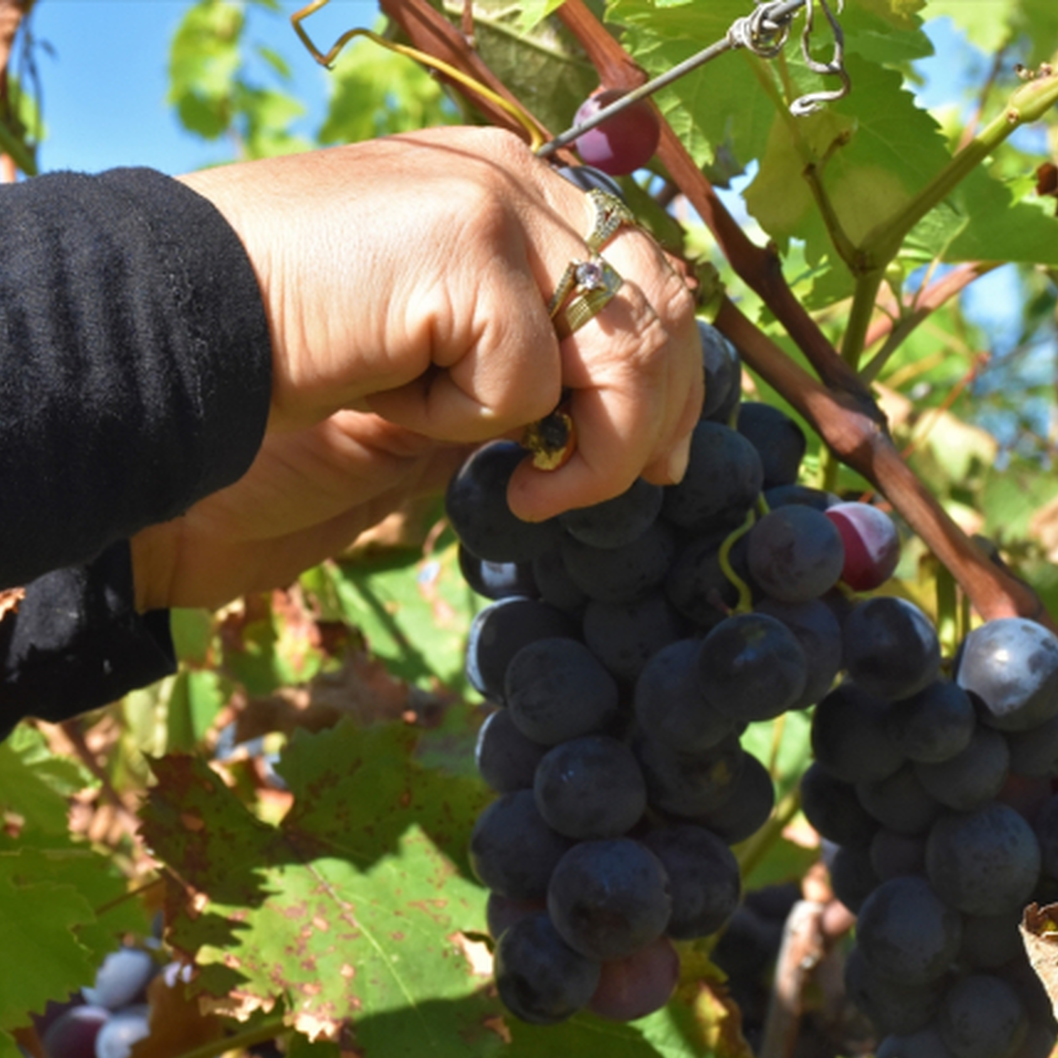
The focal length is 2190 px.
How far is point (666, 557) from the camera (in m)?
0.403
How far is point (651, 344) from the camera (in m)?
0.362
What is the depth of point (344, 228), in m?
0.350
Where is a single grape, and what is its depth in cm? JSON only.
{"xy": [609, 898], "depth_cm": 38.5}
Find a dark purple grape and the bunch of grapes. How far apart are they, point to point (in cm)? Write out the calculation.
Dark purple grape: pixel (493, 507), depth ≈ 39.5 cm
Bunch of grapes: pixel (646, 695), depth ≈ 39.3 cm
Offset across the image ≈ 4.4 cm
Depth offset = 39.5 − 39.3 = 0.2 cm
Distance = √(offset across the image² + depth offset²) = √(4.4² + 0.2²) = 4.4 cm
